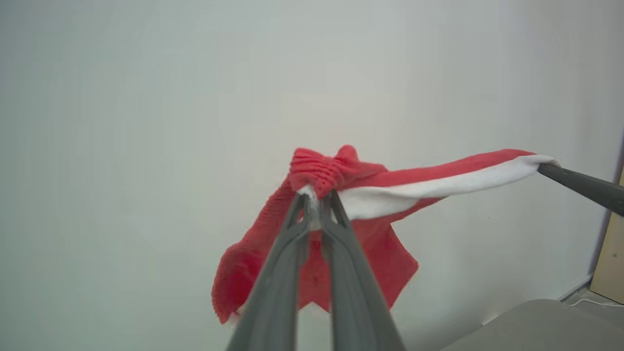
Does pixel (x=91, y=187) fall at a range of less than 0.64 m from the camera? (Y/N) Y
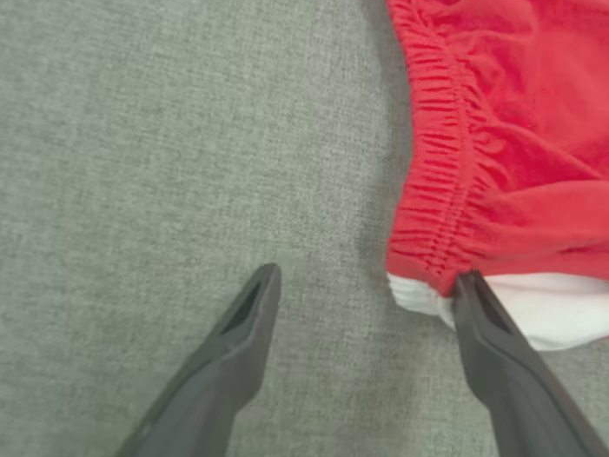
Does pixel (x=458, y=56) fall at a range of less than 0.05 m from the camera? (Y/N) N
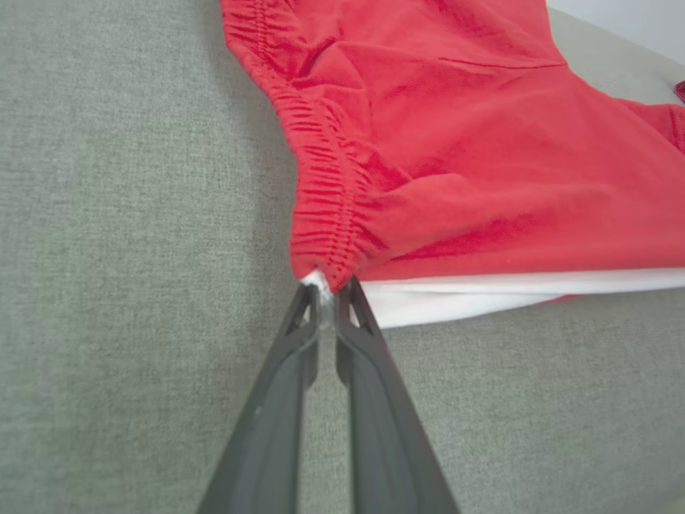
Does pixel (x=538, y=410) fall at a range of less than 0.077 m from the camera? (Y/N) N
